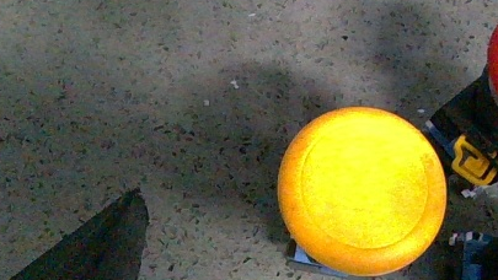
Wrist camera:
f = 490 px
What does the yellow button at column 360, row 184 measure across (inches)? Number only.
1.4

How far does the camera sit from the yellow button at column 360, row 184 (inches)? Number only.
4.1

